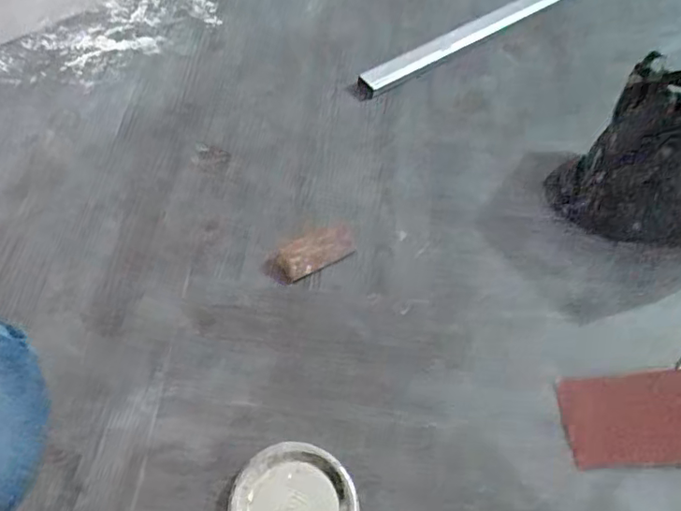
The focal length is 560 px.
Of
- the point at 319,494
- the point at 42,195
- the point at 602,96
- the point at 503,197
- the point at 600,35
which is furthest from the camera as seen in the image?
the point at 600,35

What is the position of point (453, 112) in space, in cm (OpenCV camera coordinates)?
(17.9, -22.8, 90.2)

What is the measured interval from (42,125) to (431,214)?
1.896 feet

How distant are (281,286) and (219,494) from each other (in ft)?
0.826

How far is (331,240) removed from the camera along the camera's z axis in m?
0.730

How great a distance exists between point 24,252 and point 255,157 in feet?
1.107

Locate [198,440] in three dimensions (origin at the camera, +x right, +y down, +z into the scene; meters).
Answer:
(-0.153, 0.200, 0.595)

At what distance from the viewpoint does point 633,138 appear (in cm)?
73.2

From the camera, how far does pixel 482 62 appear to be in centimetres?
90.0

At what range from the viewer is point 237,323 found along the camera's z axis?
2.232 feet

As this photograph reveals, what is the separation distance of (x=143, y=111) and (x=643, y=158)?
70.0cm

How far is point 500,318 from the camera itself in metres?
0.719

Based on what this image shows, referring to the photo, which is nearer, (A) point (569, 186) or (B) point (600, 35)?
(A) point (569, 186)

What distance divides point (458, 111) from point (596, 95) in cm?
21.8

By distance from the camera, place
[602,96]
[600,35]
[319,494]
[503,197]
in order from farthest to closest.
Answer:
1. [600,35]
2. [602,96]
3. [503,197]
4. [319,494]

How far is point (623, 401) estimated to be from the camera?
650 millimetres

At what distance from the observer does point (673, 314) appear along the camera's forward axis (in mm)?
720

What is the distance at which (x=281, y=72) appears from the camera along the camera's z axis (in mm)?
900

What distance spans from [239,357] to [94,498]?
0.677 ft

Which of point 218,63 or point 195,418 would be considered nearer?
point 195,418

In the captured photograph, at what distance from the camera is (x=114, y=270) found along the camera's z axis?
0.703 metres

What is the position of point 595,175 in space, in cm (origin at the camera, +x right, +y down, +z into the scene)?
(33.6, -10.6, 75.9)
